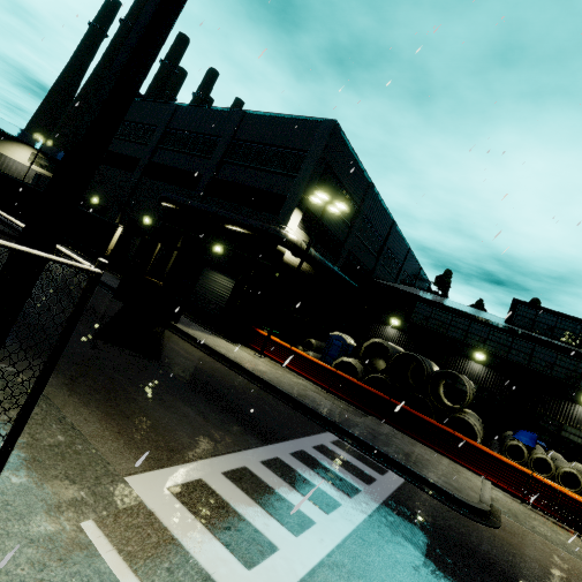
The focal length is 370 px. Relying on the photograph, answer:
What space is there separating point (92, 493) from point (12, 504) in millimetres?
986

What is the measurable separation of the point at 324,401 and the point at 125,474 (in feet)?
36.8

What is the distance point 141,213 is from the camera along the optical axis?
29.1 metres

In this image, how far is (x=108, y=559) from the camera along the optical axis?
4.66 metres

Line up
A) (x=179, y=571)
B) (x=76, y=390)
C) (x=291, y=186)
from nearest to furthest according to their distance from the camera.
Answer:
1. (x=179, y=571)
2. (x=76, y=390)
3. (x=291, y=186)

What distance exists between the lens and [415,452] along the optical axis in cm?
1476

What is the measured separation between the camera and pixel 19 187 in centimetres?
2473

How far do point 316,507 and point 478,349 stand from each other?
2035 cm

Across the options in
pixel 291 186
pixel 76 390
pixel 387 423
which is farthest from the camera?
pixel 291 186

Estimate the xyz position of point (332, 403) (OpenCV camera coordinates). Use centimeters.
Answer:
(189, 495, 1679)

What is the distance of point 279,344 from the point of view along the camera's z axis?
2139 centimetres

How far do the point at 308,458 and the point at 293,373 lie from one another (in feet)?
34.1

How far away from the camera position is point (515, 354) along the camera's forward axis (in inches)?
922

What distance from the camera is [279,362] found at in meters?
21.1

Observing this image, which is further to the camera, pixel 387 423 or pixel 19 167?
pixel 19 167

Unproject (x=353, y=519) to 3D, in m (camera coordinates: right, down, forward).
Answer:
(1.33, 4.74, 8.08)

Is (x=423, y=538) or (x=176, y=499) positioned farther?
(x=423, y=538)

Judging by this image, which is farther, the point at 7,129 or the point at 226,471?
the point at 7,129

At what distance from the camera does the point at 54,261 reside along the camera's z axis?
2553 mm

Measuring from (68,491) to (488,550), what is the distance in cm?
967

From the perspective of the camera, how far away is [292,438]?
440 inches

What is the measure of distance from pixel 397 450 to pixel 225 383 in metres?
6.75

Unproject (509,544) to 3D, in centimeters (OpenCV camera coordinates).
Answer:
(604, 691, 1047)
